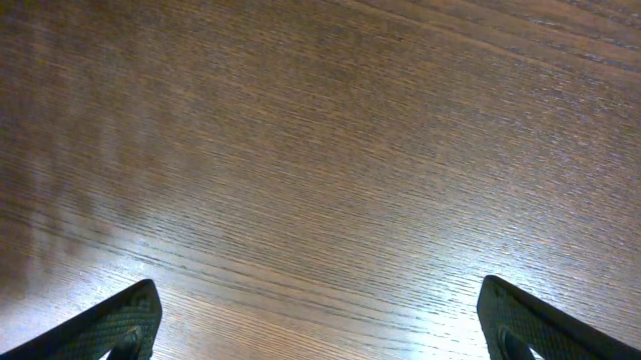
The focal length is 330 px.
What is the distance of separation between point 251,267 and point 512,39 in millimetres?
170

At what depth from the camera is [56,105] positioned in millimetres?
171

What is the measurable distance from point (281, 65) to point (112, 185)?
11.9cm

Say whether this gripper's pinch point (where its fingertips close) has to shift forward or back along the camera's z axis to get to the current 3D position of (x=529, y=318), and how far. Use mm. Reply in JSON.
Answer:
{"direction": "back", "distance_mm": 23}

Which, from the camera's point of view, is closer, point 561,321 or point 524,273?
point 561,321

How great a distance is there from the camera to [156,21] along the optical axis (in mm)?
151

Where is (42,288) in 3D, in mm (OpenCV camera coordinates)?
(-187, 72, 216)

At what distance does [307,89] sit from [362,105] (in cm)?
2.6

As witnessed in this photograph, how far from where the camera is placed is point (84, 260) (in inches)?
8.00

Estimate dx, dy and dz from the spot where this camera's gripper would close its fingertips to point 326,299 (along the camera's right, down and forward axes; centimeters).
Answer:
(0.4, 3.5, 9.2)

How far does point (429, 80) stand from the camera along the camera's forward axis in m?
0.143

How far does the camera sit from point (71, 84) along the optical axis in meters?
0.166

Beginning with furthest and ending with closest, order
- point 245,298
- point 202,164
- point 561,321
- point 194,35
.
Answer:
1. point 245,298
2. point 202,164
3. point 194,35
4. point 561,321

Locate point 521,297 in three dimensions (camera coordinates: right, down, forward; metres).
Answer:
(0.048, 0.028, 0.077)

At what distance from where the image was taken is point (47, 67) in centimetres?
16.5

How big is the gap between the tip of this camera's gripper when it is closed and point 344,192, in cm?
7.6

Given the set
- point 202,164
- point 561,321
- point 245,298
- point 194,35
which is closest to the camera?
point 561,321

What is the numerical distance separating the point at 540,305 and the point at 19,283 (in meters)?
0.294

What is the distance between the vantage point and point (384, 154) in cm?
15.6

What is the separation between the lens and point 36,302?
22.1 cm

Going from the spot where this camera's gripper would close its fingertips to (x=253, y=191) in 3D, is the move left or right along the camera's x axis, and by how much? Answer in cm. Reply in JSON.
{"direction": "left", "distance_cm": 3.5}

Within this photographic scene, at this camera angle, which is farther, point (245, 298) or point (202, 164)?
point (245, 298)

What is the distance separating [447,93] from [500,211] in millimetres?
64

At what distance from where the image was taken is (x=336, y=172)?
162 millimetres

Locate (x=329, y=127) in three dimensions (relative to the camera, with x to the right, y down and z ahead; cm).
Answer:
(0.4, -2.6, 15.6)

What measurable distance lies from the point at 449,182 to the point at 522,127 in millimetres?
39
